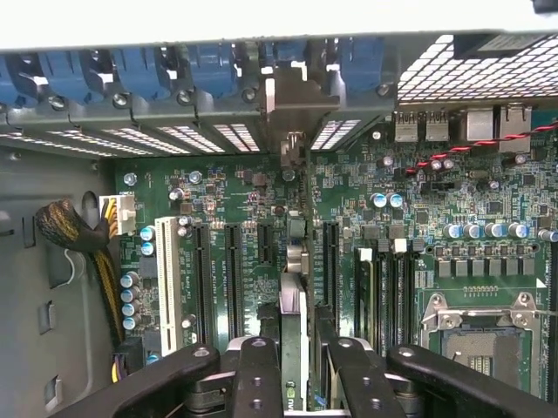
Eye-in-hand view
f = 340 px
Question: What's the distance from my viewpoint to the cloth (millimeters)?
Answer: no cloth visible

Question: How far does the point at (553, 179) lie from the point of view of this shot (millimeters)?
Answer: approximately 212 millimetres

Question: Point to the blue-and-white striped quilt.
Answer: blue-and-white striped quilt not found

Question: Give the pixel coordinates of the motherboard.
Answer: (419, 217)

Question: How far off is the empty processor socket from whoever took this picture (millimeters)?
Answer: approximately 217 millimetres

